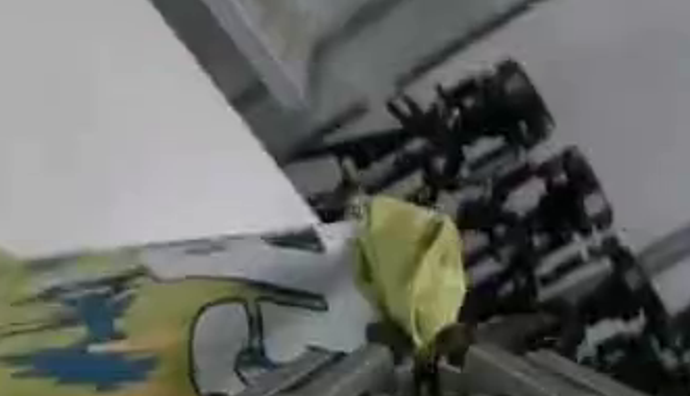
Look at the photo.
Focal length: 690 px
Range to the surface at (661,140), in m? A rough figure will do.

1.77 metres or so.

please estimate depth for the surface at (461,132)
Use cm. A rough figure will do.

Somewhere near 124 centimetres.

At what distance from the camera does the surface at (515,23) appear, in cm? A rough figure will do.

159 centimetres.

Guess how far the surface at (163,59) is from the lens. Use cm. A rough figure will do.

It's about 53 centimetres away.

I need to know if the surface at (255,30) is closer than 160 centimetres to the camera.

yep

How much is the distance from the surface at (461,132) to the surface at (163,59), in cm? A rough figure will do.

Straight line: 79 centimetres.

